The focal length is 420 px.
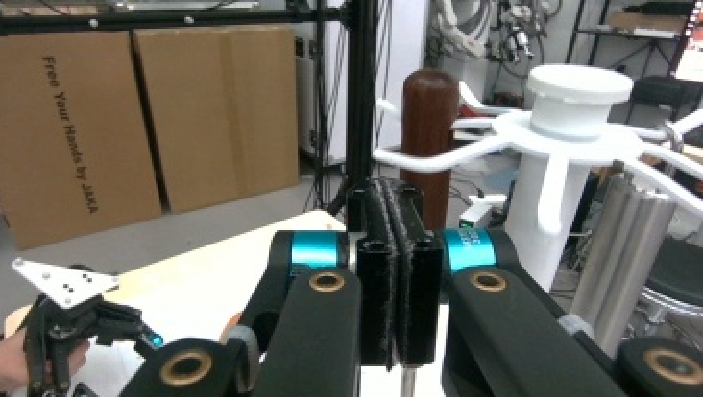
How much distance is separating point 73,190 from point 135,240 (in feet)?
1.147

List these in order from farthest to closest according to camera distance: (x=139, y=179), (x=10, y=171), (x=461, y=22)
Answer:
(x=461, y=22) > (x=139, y=179) > (x=10, y=171)

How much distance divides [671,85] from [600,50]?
65.2cm

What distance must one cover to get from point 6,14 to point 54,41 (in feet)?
2.395

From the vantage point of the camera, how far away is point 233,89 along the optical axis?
208.4 centimetres

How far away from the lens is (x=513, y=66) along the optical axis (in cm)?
333.5

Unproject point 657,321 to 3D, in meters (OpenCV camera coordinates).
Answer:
(0.917, 0.369, 1.272)

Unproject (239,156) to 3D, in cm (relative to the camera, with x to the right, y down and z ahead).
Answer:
(-61.1, -22.9, 224.7)

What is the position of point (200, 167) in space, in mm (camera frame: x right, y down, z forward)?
(-785, -160, 2143)

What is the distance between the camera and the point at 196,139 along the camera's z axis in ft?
6.806

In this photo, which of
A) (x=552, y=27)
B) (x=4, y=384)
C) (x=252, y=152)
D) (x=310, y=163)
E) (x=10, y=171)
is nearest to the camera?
(x=4, y=384)

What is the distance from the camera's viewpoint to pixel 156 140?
1.977m

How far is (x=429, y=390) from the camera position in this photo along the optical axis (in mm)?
521

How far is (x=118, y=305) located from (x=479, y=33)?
3001mm

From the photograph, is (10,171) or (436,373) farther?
(10,171)

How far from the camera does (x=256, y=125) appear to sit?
223.2 centimetres

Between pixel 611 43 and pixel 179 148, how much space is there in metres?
2.994

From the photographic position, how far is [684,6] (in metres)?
2.590

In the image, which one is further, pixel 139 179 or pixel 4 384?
pixel 139 179

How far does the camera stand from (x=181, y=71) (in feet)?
6.285

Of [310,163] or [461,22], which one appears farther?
[461,22]

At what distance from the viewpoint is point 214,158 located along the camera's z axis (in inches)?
85.24

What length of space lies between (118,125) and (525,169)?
6.875 feet
